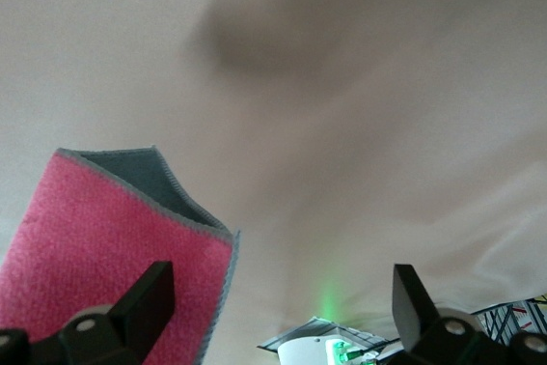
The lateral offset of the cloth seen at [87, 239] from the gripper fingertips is 0.090 metres to the left.
